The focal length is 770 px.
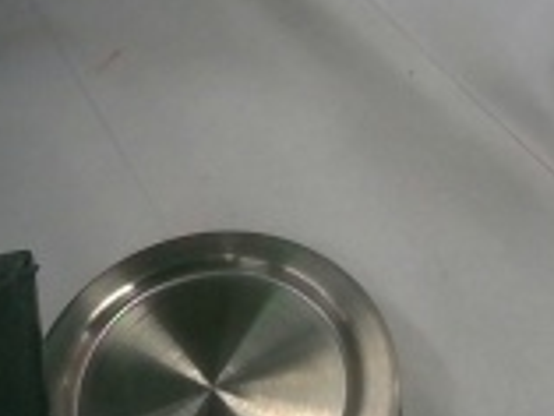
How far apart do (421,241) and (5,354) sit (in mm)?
121

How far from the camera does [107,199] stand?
201 millimetres

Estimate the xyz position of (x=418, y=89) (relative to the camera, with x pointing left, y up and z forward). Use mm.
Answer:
(-40, 33, 218)

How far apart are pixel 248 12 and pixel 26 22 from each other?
0.071 meters

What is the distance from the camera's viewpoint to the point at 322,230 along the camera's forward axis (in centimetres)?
18.9

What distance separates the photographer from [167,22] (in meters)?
0.246

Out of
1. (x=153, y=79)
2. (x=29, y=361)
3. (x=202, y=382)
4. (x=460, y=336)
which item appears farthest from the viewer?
(x=153, y=79)

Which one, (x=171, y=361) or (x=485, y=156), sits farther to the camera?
(x=485, y=156)

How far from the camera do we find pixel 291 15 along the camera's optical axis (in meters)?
0.244

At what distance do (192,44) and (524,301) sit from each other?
12.7 centimetres

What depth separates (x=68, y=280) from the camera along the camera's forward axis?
0.186m

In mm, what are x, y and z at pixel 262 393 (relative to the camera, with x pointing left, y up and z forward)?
(2, -35, 143)

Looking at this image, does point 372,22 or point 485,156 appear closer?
point 485,156

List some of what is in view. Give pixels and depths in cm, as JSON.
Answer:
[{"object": "lid", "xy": [220, 410], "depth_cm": 14.1}]

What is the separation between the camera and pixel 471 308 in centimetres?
17.2

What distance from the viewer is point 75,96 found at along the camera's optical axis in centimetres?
22.7

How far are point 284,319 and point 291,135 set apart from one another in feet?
0.235

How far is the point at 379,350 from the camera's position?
5.76 inches
